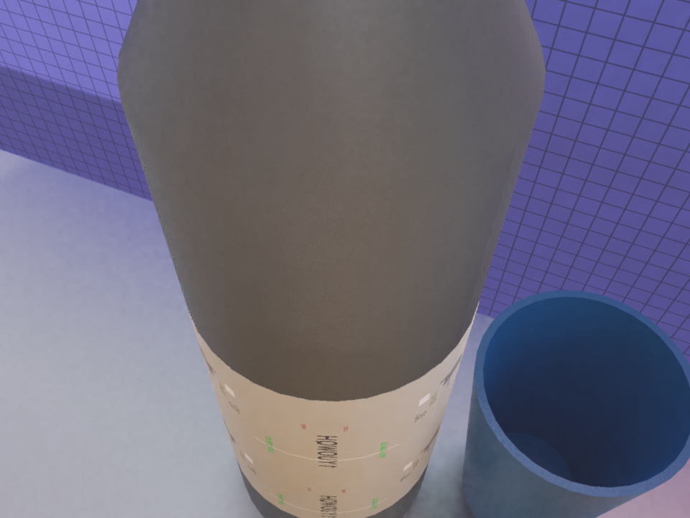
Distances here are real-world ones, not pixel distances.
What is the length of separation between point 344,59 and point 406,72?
0.01 meters

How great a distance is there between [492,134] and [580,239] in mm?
402

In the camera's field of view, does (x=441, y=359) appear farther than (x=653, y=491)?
No

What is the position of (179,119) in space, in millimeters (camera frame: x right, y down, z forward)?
(-29, -24, 124)

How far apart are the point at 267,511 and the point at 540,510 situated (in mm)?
115

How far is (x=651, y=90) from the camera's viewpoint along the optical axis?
393 millimetres

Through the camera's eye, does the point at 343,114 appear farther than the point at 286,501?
No

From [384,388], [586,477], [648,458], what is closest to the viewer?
[384,388]

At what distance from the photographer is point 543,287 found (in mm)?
562

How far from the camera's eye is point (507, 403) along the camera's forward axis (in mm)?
320

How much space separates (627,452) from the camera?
0.28 metres

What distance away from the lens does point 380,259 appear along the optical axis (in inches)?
5.34

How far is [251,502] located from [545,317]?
0.16m

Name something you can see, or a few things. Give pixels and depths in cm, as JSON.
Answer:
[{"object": "cup", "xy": [573, 409], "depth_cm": 31.3}]

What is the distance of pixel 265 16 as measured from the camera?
11.0 centimetres

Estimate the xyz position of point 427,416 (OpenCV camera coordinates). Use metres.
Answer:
(0.026, 0.049, 0.224)

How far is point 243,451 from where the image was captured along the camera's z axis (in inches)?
10.01

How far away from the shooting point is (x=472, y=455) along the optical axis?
0.919 feet
